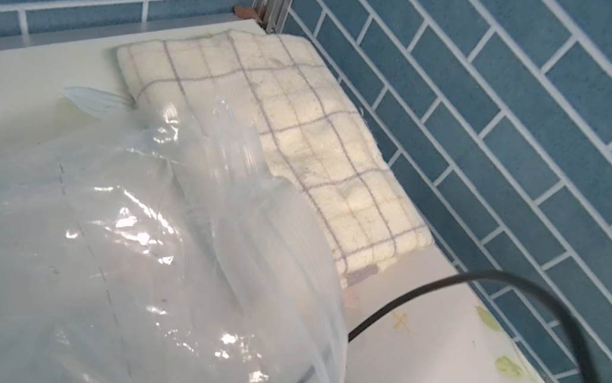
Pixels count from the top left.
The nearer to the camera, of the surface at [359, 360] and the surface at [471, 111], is the surface at [359, 360].
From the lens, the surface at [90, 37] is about 17.7in away.
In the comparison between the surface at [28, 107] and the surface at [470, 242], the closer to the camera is the surface at [28, 107].
